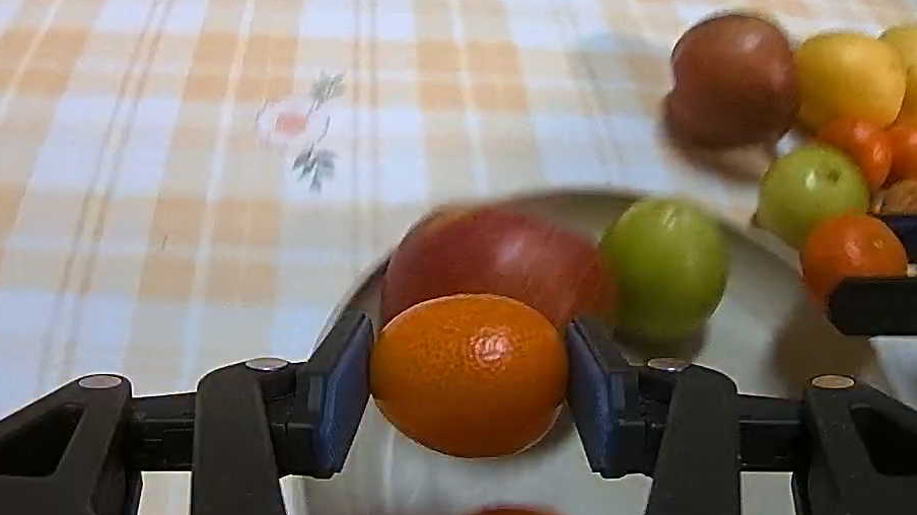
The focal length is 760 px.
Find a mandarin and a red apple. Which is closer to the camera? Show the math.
Mandarin: pixel (467, 374), depth ≈ 13.2 cm
Red apple: pixel (483, 250), depth ≈ 20.1 cm
Compare the depths: 13.2 < 20.1
Closer: mandarin
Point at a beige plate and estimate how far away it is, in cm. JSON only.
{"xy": [765, 337], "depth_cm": 25.7}
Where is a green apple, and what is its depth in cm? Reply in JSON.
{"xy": [663, 250], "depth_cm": 23.1}
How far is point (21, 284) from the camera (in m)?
0.23
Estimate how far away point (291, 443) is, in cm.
9.9
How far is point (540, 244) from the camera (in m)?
0.20
